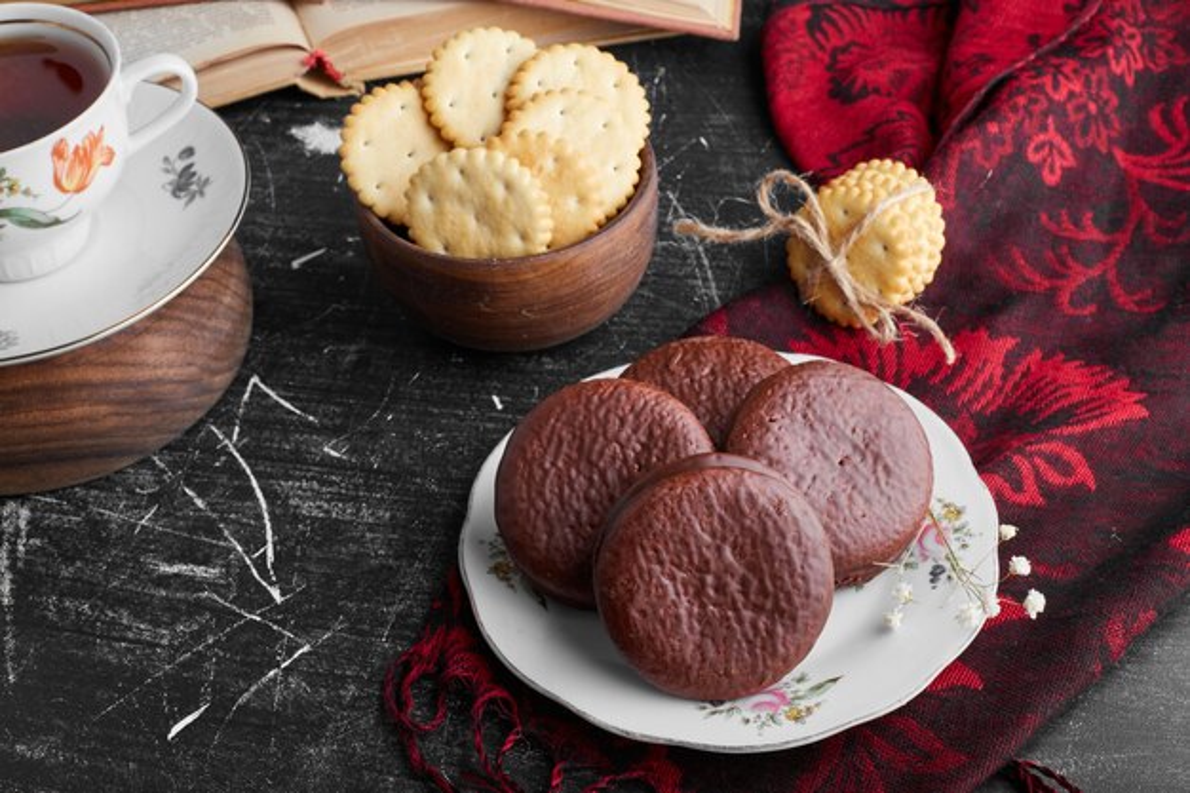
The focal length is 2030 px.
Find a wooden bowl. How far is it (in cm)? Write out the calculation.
Pixel: (519, 282)
Opposite edges: (398, 297), (649, 259)
Size in the image = sqrt((649 - 398)^2 + (297 - 259)^2) = 254 px
True size: about 9.2 cm
Distance from the camera = focal length * true size / size in the image = 2030 * 9.2 / 254 = 73.5 cm
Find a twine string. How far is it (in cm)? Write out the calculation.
Pixel: (827, 251)
Opposite edges: (683, 219), (953, 345)
Size in the image = sqrt((953 - 683)^2 + (345 - 219)^2) = 298 px
True size: about 11.2 cm
Distance from the camera = focal length * true size / size in the image = 2030 * 11.2 / 298 = 76.3 cm
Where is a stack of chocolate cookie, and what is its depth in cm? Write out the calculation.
Pixel: (713, 504)
Opposite edges: (504, 535), (930, 474)
Size in the image = sqrt((930 - 504)^2 + (535 - 474)^2) = 430 px
True size: about 13.7 cm
Distance from the camera = focal length * true size / size in the image = 2030 * 13.7 / 430 = 64.7 cm
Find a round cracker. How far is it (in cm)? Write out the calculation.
Pixel: (881, 246)
Opposite edges: (818, 310), (922, 177)
Size in the image = sqrt((922 - 818)^2 + (310 - 177)^2) = 169 px
True size: about 6.4 cm
Distance from the camera = focal length * true size / size in the image = 2030 * 6.4 / 169 = 76.9 cm
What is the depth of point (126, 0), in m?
0.881
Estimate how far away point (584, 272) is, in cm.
72.8
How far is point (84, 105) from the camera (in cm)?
71.6
